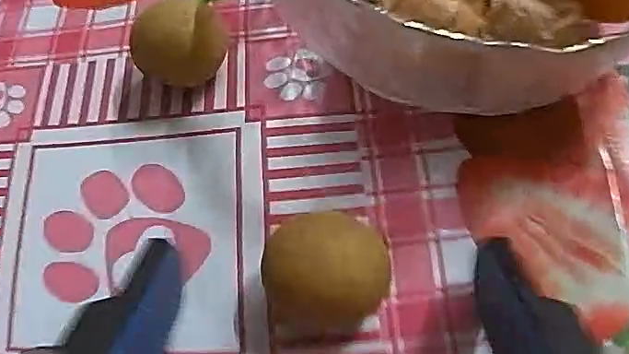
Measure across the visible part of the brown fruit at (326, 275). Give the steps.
Physical size ≈ 2.7 cm
Edges: (263, 285), (392, 266)
Size in pixels = sqrt((392 - 263)^2 + (285 - 266)^2) = 130 px
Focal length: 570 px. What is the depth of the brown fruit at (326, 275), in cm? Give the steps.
Depth = focal length * physical size / size in pixels = 570 * 2.7 / 130 = 11.8 cm
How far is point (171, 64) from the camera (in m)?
0.15
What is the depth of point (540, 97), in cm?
13.0
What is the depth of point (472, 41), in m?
0.10
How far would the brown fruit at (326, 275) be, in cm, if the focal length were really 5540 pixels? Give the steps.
Depth = focal length * physical size / size in pixels = 5540 * 2.7 / 130 = 115.1 cm
